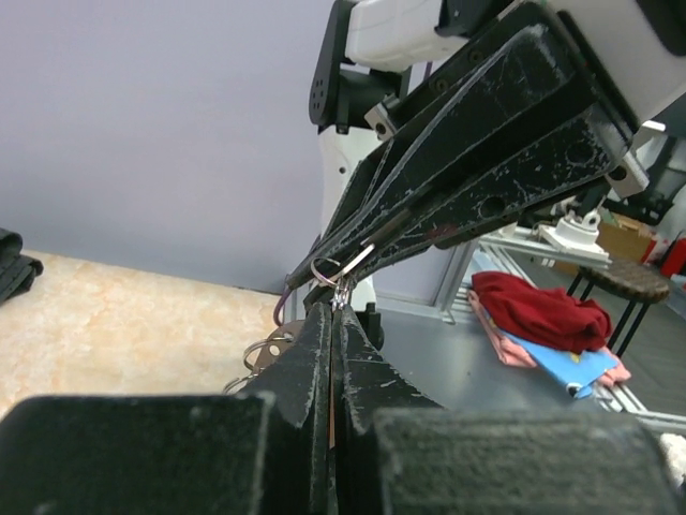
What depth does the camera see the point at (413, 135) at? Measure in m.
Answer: Approx. 0.199 m.
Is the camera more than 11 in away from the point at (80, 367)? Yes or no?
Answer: Yes.
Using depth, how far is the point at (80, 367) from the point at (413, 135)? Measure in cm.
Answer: Approx. 50.8 cm.
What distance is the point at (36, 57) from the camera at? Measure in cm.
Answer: Approx. 65.7 cm.
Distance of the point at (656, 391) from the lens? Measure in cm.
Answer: Approx. 258.4 cm.
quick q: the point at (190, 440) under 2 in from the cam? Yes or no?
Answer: Yes.
